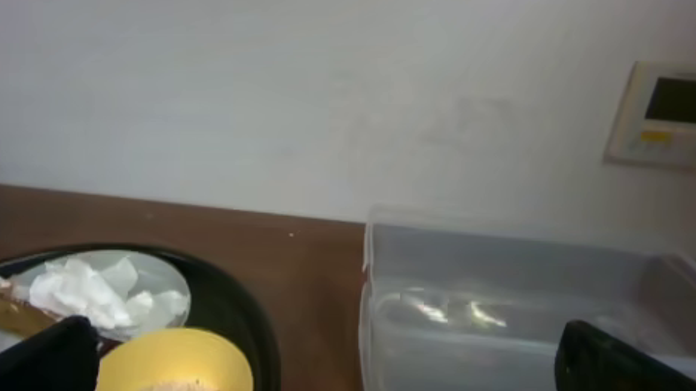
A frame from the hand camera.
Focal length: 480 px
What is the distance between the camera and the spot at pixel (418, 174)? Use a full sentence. Looking through the camera, the spot at pixel (418, 174) is about 0.650 meters away.
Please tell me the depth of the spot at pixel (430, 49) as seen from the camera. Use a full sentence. The z-distance from the camera to the spot at pixel (430, 49) is 0.578 meters.
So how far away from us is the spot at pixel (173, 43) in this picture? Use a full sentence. From where the picture was taken, the spot at pixel (173, 43) is about 0.580 meters away.
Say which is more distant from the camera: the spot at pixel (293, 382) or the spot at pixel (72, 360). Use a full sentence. Between the spot at pixel (293, 382) and the spot at pixel (72, 360), the object deeper in the scene is the spot at pixel (293, 382).
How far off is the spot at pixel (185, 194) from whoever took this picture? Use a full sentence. From where the picture was taken, the spot at pixel (185, 194) is about 0.672 meters away.
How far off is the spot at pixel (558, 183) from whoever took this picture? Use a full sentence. In this image, the depth of the spot at pixel (558, 183) is roughly 0.652 meters.
